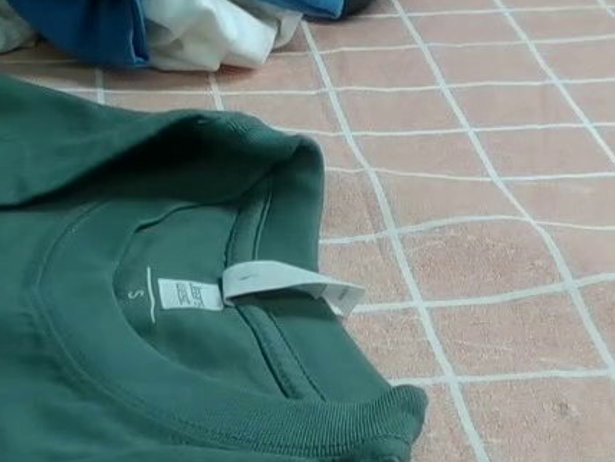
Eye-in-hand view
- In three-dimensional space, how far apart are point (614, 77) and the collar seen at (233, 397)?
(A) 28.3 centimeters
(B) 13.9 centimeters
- (A) 28.3 centimeters
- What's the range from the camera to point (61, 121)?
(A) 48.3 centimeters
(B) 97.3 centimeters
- (A) 48.3 centimeters
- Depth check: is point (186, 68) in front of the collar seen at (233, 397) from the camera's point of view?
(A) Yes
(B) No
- (B) No
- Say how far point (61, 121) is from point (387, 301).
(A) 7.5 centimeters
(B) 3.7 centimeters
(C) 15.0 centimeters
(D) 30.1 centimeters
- (C) 15.0 centimeters
